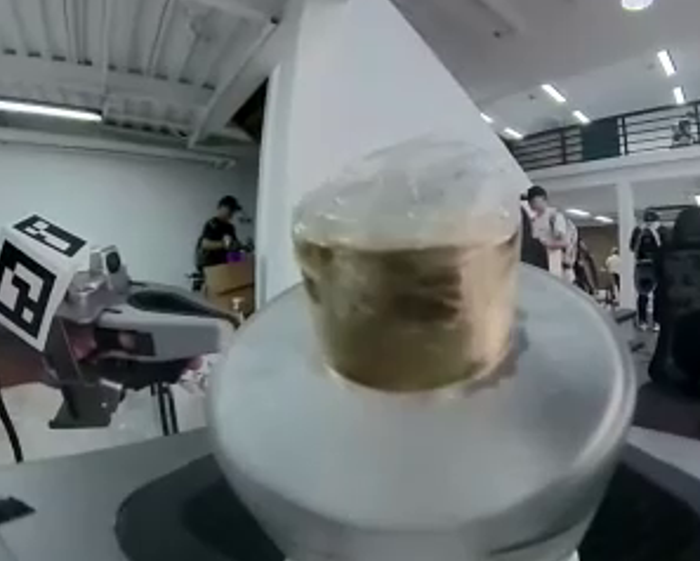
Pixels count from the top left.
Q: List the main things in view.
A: container of liquid, round pale stand, marker cube, people, cardboard box, railing, ceiling lights
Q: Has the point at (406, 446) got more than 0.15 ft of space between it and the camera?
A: yes
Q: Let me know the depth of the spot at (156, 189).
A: 14.6 ft
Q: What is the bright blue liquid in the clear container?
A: The liquid in the clear container is not blue but a brownish gold.
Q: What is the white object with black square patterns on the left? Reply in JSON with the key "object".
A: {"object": "fiducial marker cube"}
